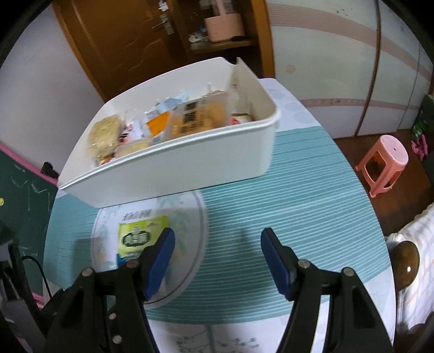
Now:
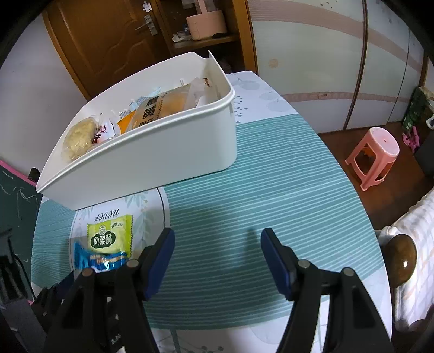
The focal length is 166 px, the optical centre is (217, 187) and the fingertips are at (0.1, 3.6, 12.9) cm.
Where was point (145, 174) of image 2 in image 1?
[185, 178]
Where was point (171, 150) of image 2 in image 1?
[217, 157]
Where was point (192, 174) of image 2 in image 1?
[230, 179]
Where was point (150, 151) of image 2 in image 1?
[197, 157]
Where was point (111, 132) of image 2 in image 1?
[138, 131]
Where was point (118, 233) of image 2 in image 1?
[154, 233]
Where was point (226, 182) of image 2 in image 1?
[260, 188]
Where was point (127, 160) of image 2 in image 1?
[171, 163]
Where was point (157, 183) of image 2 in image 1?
[193, 186]
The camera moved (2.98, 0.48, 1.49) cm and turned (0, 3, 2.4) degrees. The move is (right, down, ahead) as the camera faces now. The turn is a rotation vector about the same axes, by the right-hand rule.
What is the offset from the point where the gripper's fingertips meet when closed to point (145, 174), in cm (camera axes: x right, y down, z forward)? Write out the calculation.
In image 1: (185, 178)
Lens distortion: too large to triangulate
Estimated depth ~ 16.0 cm
Right of the camera ~ -7.5 cm
Down from the camera ~ -1.3 cm
Offset = (right, down, depth) - fingertips = (-7.5, -1.3, 16.0) - (0.1, 3.6, 12.9) = (-7.6, -4.9, 3.1) cm
Would closing now pinch that exact spot? no
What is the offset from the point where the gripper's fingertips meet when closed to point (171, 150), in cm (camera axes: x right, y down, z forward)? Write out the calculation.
In image 1: (217, 157)
Lens distortion: too large to triangulate
Estimated depth ~ 13.5 cm
Right of the camera ~ -4.0 cm
Down from the camera ~ -3.1 cm
Offset = (right, down, depth) - fingertips = (-4.0, -3.1, 13.5) - (0.1, 3.6, 12.9) = (-4.1, -6.7, 0.6) cm
Would closing now pinch that exact spot? no
